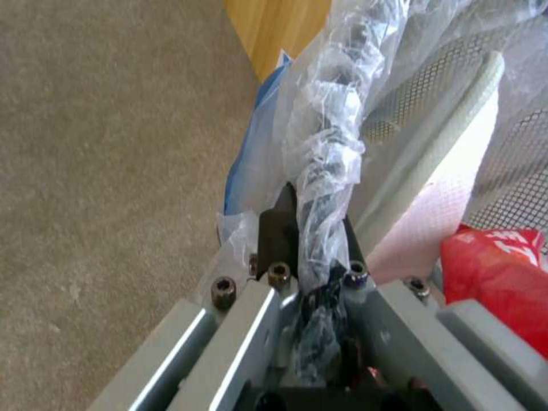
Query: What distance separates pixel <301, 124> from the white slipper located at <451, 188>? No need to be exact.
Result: 10 centimeters
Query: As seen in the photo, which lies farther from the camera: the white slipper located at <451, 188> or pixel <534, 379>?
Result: The white slipper located at <451, 188>
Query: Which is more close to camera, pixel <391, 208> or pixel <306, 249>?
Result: Pixel <306, 249>
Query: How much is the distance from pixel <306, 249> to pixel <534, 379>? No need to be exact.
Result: 7 centimeters
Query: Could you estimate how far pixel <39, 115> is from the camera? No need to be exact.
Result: 43 centimeters
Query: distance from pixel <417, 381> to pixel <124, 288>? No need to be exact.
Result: 41 centimeters
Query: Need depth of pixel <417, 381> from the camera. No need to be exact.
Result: 7 centimeters
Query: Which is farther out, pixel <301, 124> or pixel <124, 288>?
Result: Pixel <124, 288>
